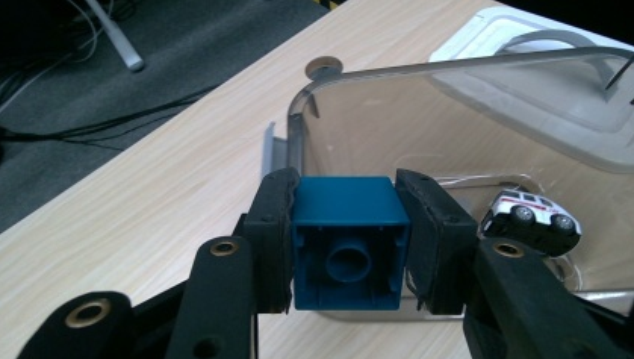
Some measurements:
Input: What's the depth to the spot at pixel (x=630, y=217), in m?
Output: approx. 0.283 m
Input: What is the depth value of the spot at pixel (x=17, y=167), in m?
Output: approx. 1.263 m
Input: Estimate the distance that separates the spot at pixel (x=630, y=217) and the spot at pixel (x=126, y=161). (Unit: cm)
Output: approx. 51.4 cm
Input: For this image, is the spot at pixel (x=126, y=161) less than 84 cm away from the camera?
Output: yes
